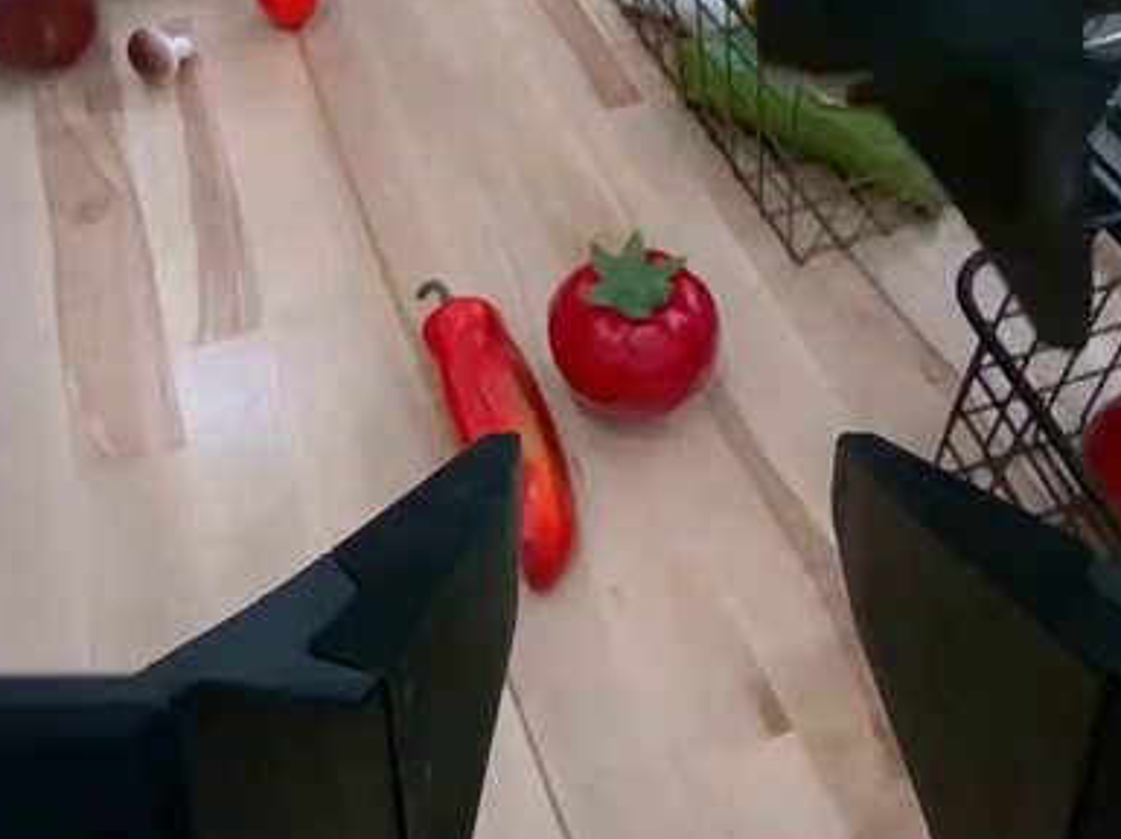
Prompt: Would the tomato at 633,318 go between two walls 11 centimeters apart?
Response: Yes.

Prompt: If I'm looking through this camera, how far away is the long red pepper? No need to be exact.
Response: 37 centimeters from the camera.

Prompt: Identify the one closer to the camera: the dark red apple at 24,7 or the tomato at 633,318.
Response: The closer one is the tomato.

